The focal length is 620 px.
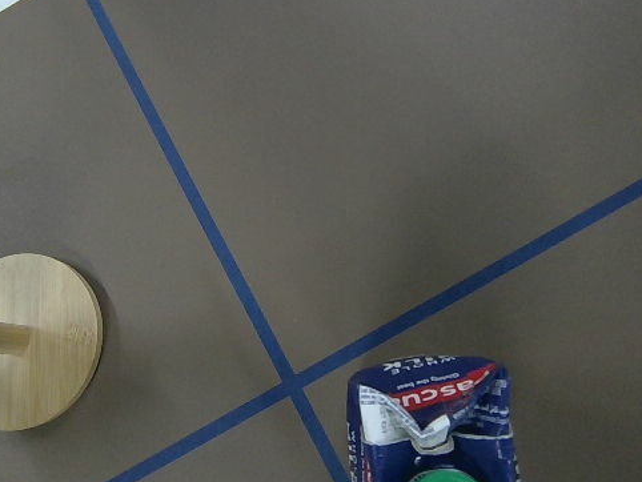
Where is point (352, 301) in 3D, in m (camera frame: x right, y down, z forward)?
(0.021, 0.042, 0.433)

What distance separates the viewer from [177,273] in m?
0.450

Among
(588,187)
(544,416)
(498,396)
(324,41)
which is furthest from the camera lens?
(324,41)

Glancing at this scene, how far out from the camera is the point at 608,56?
44.8cm

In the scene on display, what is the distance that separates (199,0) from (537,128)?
282mm

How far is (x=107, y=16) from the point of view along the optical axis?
0.501 metres

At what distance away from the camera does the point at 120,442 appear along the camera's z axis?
43.0 cm

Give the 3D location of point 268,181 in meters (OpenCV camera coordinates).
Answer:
(-0.039, -0.044, 0.457)

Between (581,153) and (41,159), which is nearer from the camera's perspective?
(581,153)

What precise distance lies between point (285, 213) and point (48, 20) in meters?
0.271

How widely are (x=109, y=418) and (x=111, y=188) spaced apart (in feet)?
0.560

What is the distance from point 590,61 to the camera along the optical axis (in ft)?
1.473

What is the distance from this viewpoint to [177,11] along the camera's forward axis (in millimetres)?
495

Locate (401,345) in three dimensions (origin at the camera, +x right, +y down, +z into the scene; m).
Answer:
(0.054, 0.070, 0.424)

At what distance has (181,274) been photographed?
450mm

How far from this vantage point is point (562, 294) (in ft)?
1.376

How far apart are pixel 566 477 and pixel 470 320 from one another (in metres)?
0.110

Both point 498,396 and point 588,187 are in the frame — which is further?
point 588,187

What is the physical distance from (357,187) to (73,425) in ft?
0.868

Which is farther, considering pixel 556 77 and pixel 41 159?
pixel 41 159

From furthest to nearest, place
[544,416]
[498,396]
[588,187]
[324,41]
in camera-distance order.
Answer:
[324,41]
[588,187]
[544,416]
[498,396]

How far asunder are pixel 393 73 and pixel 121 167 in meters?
0.220

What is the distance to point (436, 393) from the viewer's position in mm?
260
